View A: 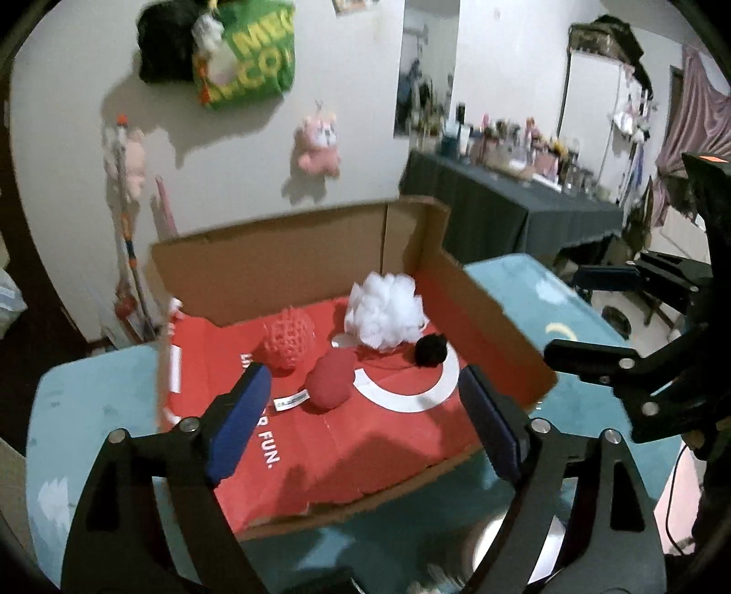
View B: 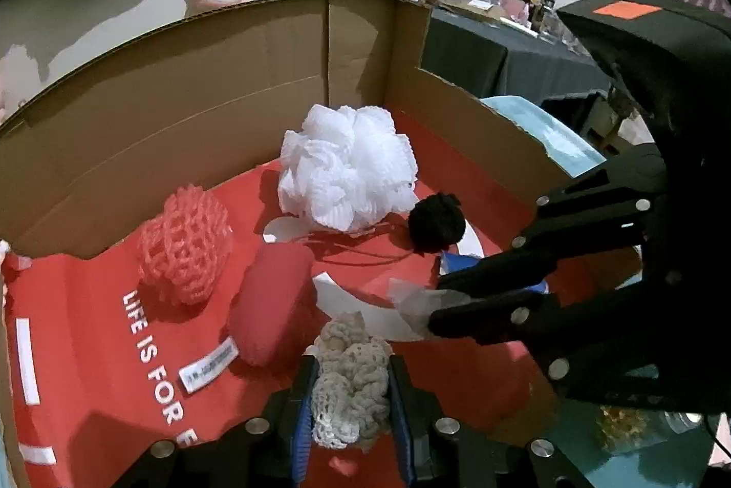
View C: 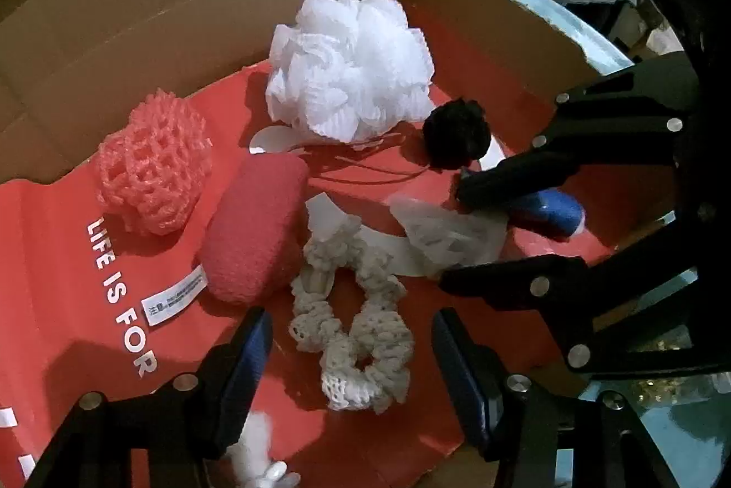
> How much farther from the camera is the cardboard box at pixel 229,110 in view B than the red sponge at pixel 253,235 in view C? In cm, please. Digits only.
5.9
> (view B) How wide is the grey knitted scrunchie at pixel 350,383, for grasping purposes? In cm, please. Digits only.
2.5
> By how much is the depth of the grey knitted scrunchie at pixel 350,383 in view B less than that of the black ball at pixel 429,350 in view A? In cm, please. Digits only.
19.7
